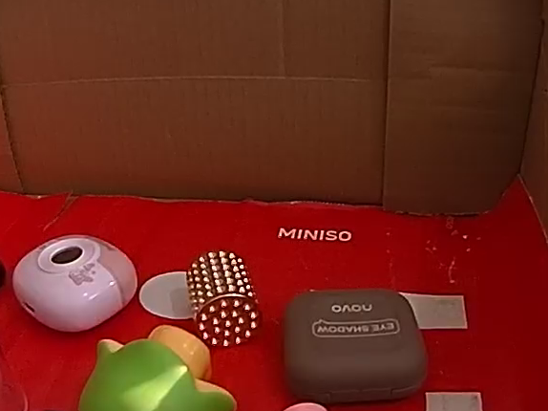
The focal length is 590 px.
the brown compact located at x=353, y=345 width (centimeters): 4.7
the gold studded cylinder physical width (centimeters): 2.4
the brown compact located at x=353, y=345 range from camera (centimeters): 19.3
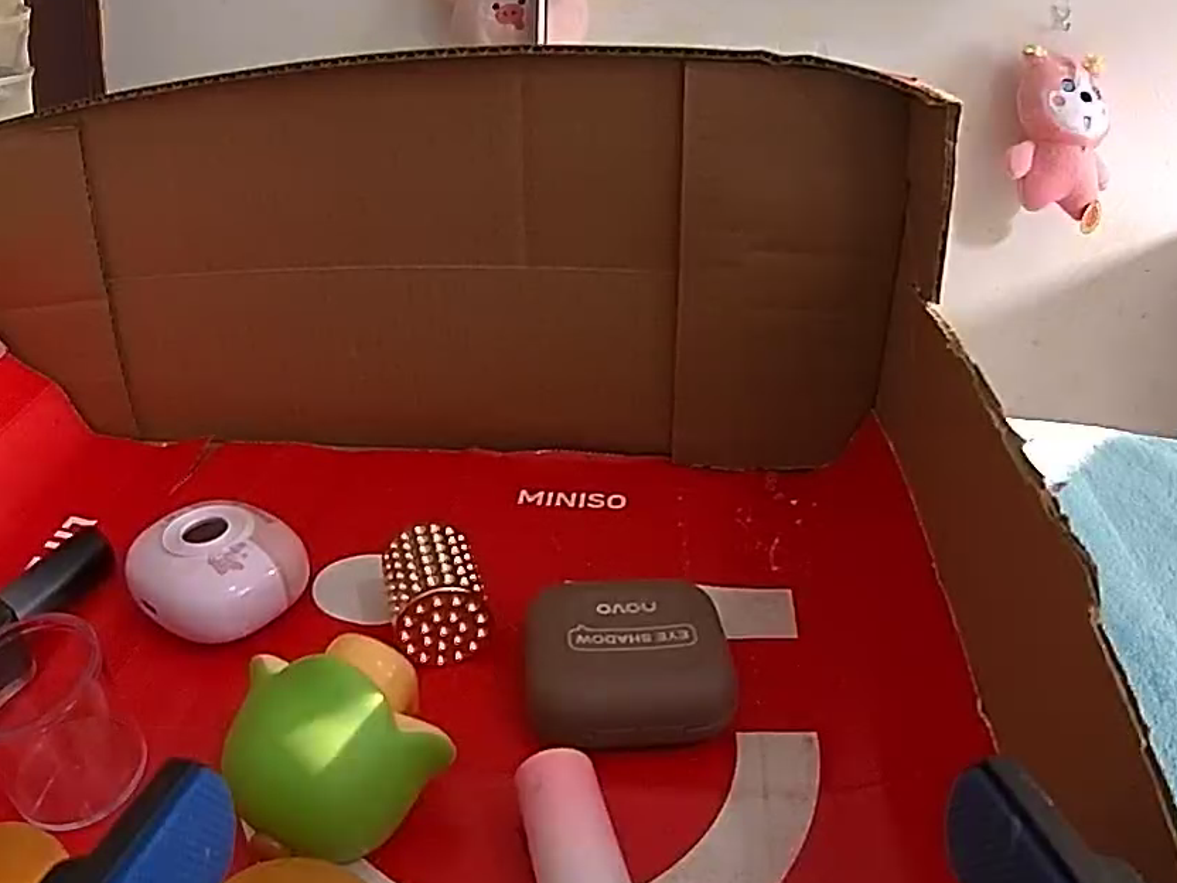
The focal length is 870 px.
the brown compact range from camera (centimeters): 19.4
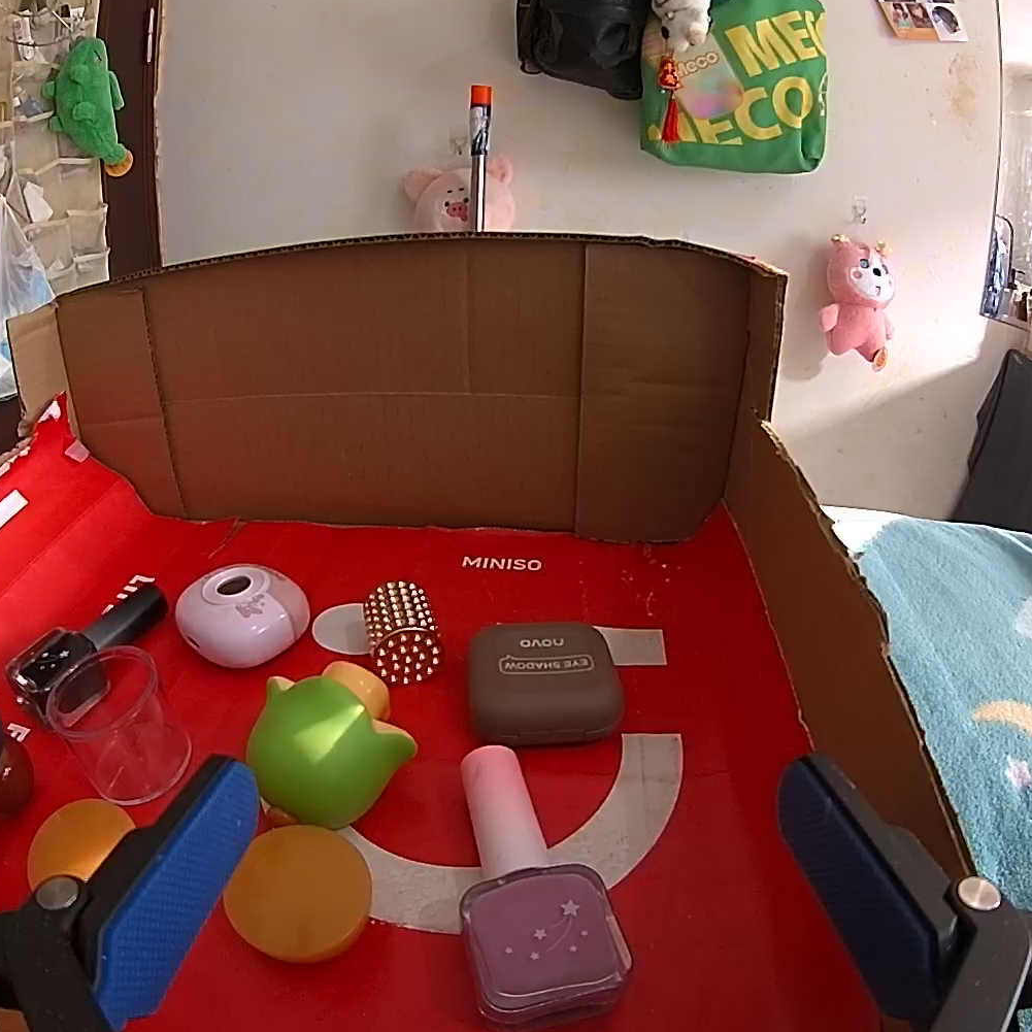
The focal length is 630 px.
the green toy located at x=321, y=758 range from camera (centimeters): 15.1
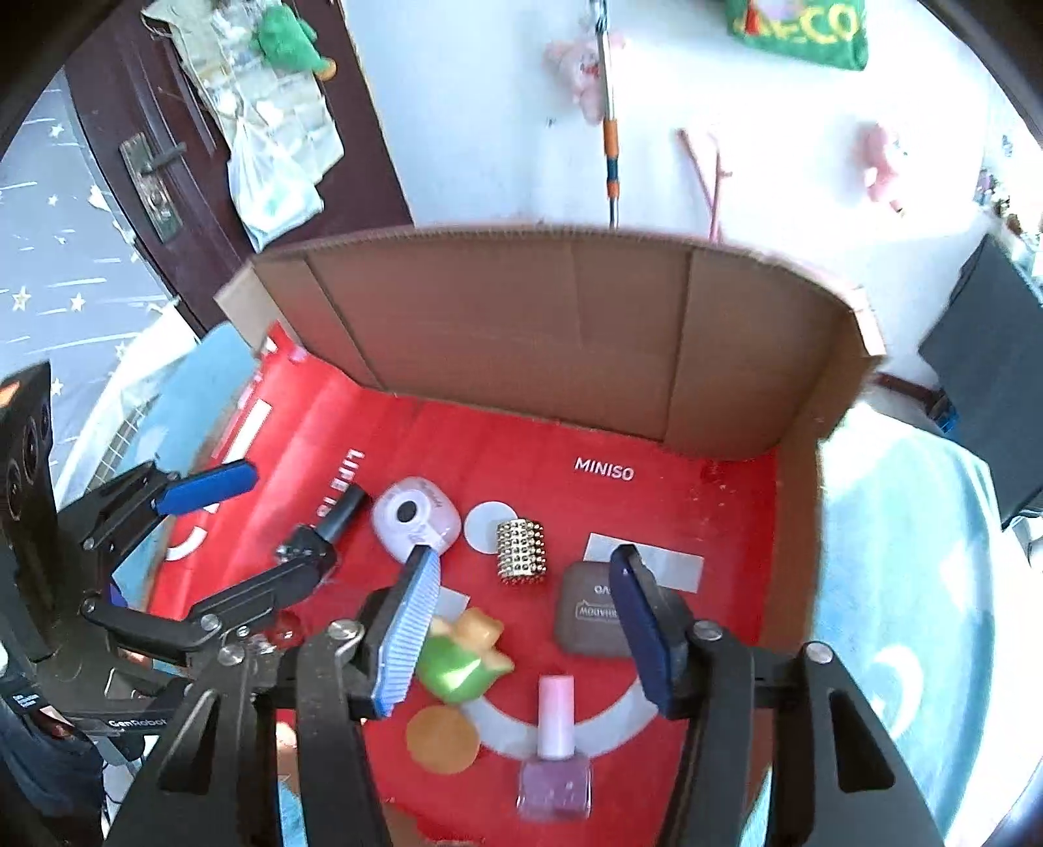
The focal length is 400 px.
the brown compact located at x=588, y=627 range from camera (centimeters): 17.4
